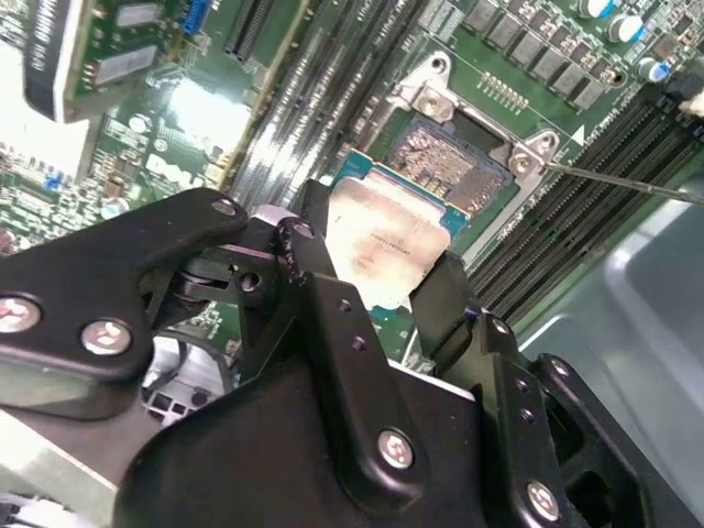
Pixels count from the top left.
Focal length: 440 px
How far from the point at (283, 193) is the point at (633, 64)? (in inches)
5.8
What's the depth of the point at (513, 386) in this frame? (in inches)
3.7
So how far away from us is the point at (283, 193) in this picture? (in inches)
7.7
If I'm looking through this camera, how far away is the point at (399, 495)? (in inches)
2.3
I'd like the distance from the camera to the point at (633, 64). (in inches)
6.5
